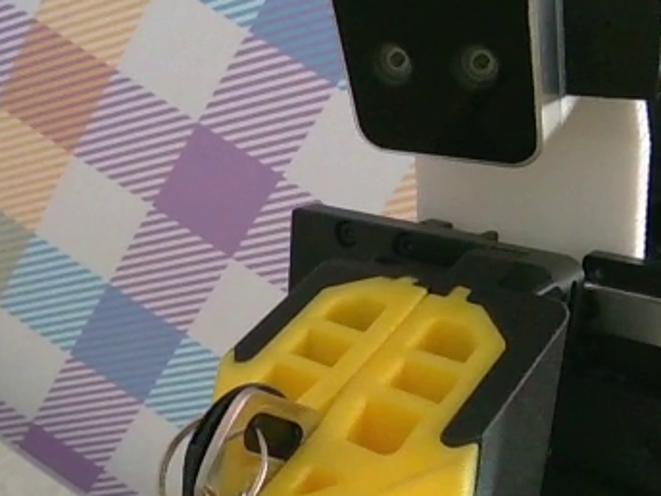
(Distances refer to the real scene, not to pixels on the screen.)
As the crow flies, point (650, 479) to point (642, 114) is 2.8in.
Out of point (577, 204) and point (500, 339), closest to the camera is point (500, 339).
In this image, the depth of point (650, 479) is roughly 6.1in.
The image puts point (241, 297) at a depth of 26.9in.
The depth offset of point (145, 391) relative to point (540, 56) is 22.6in.
